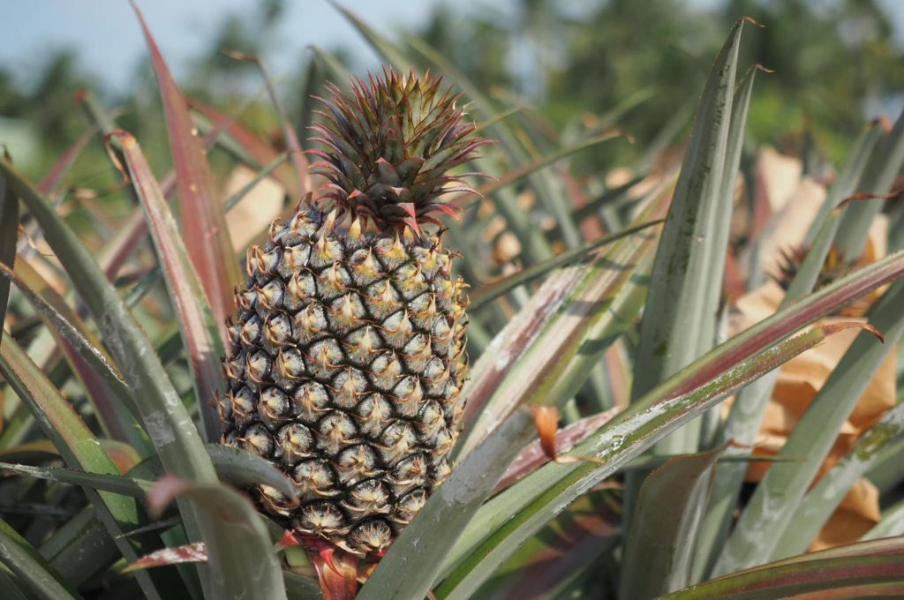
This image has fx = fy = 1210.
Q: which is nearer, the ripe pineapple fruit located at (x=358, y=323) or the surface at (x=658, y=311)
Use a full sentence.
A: For the ripe pineapple fruit located at (x=358, y=323) versus the surface at (x=658, y=311), closer to the camera is the ripe pineapple fruit located at (x=358, y=323).
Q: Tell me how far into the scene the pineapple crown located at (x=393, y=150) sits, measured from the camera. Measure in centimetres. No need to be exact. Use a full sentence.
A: The depth of the pineapple crown located at (x=393, y=150) is 63 centimetres.
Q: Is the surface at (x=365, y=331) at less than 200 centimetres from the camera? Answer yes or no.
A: yes
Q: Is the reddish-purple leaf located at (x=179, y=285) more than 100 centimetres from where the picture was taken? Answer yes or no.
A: no
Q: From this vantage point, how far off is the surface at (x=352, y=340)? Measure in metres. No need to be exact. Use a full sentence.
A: The camera sees the surface at (x=352, y=340) at a depth of 0.63 metres.
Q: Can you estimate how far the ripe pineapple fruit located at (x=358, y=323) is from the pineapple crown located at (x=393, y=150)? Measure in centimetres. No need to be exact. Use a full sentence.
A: In the real scene, the pineapple crown located at (x=393, y=150) and the ripe pineapple fruit located at (x=358, y=323) are separated by 9 centimetres, point to point.
